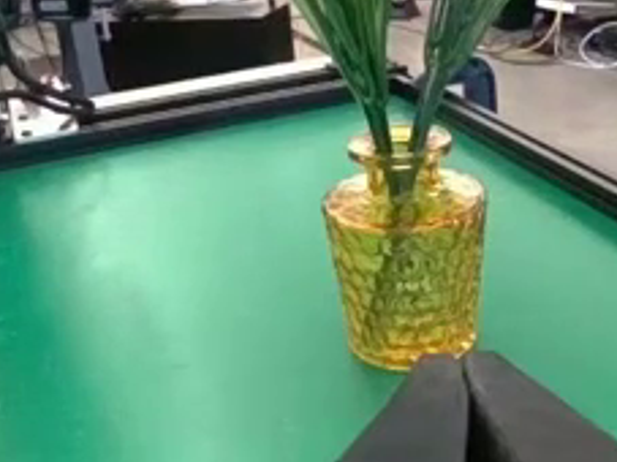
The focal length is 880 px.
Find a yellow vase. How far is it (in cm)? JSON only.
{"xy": [403, 210], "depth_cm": 37.7}
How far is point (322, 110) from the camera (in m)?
0.777
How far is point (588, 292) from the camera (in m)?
0.452
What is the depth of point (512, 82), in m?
3.674
